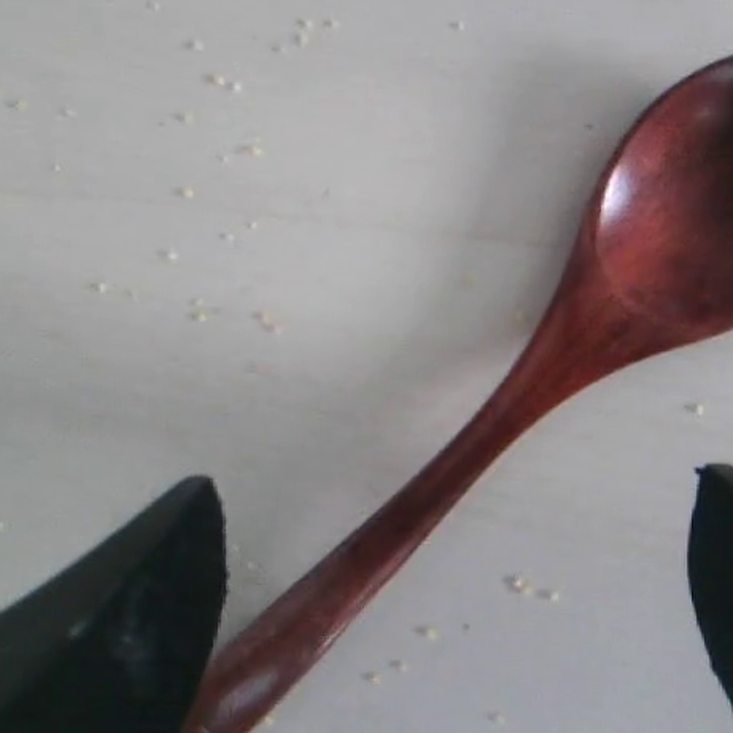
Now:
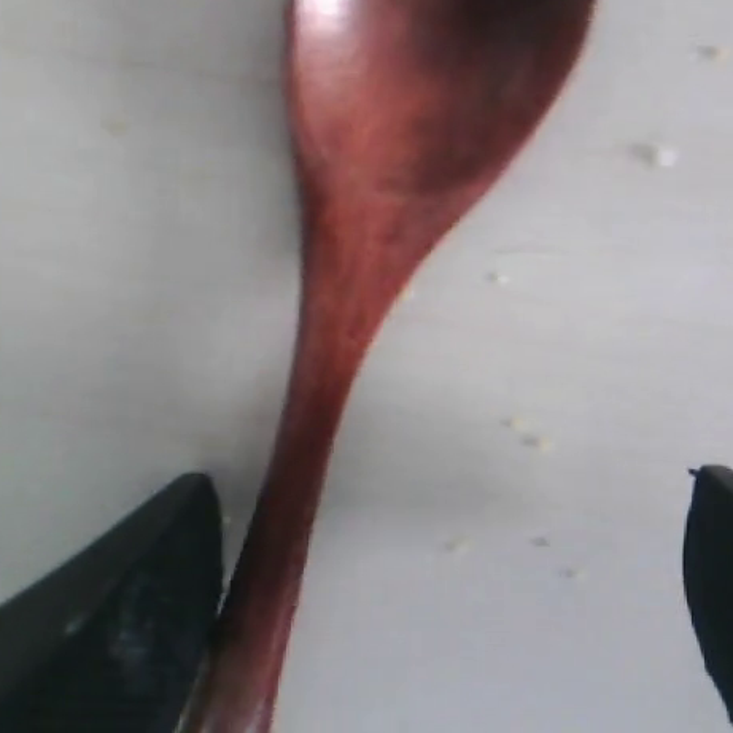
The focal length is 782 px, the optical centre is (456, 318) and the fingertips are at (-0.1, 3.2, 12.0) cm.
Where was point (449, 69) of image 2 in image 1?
[721, 234]
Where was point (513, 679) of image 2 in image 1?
out of view
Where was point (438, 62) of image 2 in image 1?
[714, 226]
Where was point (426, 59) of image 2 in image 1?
[706, 221]
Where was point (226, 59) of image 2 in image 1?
[542, 231]
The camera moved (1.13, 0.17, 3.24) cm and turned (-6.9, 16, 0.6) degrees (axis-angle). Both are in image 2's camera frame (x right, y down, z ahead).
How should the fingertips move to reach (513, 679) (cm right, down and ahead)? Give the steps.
In image 1: out of view, so can't triangulate
Estimated depth ≈ 13.8 cm
Right of the camera = (x − centre x) × depth ÷ focal length = (513 − 456) × 13.8 ÷ 782 = 1.0 cm
Down from the camera = (y − centre y) × depth ÷ focal length = (679 − 318) × 13.8 ÷ 782 = 6.4 cm
Offset = (right, down, depth) − fingertips = (1.0, 6.4, 13.8) − (-0.1, 3.2, 12.0) = (1.1, 3.2, 1.8) cm
Between the fingers? no
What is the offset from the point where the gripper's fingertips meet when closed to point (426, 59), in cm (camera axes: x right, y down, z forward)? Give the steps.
In image 1: (706, 221)
Lens distortion: small
Corrected for the turn = (706, 221) rotated by (6.9, -16, -0.6) degrees = (481, 128)
Parallax in y = 128 − 59 = 69 px
Pixels from centre = 128 − 318 = -190 px
Depth = (focal length × move down − pixels from centre × move ahead) ÷ parallax = (782 × 0.17 − (-190) × 3.24) ÷ 69 = (132.94 − (-615.6)) ÷ 69 = 748.54 ÷ 69 = 10.8 cm
Right of the camera = (x − centre x) × depth ÷ focal length = (426 − 456) × 10.8 ÷ 782 = -0.4 cm
Down from the camera = (y − centre y) × depth ÷ focal length = (59 − 318) × 10.8 ÷ 782 = -3.6 cm
Offset = (right, down, depth) − fingertips = (-0.4, -3.6, 10.8) − (-0.1, 3.2, 12.0) = (-0.3, -6.8, -1.2) cm
Between the fingers? no
